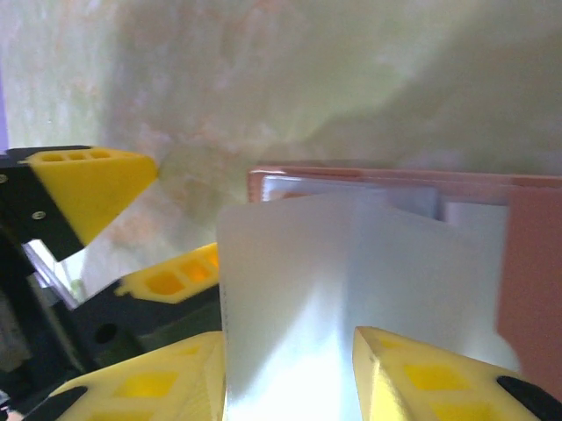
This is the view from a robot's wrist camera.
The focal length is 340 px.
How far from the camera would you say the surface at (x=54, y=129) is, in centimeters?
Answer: approximately 33.0 cm
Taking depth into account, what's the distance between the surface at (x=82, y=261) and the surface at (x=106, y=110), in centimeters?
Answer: approximately 16.0 cm
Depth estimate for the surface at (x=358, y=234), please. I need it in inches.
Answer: approximately 4.5 in
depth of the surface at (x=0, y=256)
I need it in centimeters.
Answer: approximately 12.4 cm
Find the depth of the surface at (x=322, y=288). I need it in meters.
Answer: approximately 0.112 m
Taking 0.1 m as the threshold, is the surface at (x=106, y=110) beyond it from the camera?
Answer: yes
